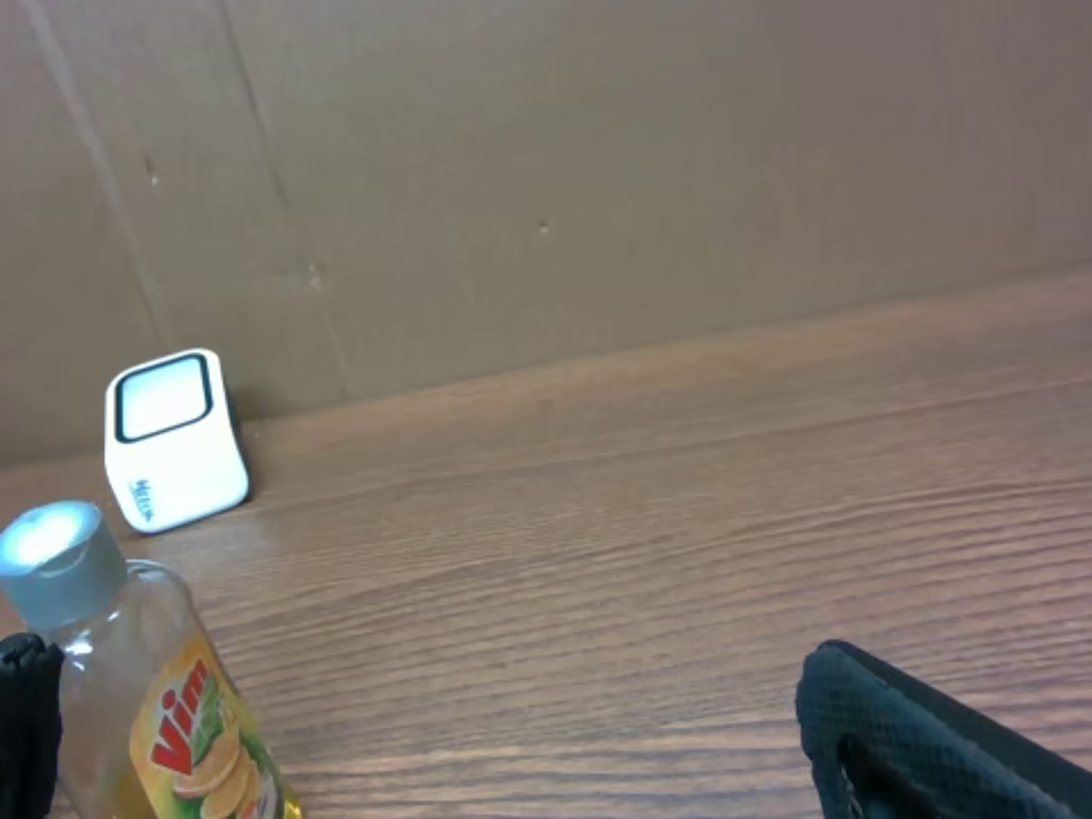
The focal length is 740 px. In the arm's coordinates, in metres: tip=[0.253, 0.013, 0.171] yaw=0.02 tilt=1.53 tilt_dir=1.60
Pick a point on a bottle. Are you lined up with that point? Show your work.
Bottle: at (164, 751)
Where the gripper would land if lowered straight down: below the picture
Error right in the picture ~ -0.110 m
Error up in the picture ~ 0.081 m
Picture right, in the arm's axes = (cos(yaw), sin(yaw)) = (cos(0.02), sin(0.02)) = (1.000, 0.020)
Picture up, in the arm's axes = (-sin(yaw), cos(yaw)) = (-0.020, 1.000)
Move = error right * picture right + error up * picture up = -0.110 * (1.000, 0.020) + 0.081 * (-0.020, 1.000) = (-0.112, 0.079) m
Target = tip + move = (0.253, 0.013) + (-0.112, 0.079) = (0.141, 0.092) m
Length of the move = sqrt((-0.112)**2 + 0.079**2) = 0.137 m
Lined up (within 0.02 m)? 0.137 >= 0.02, so no
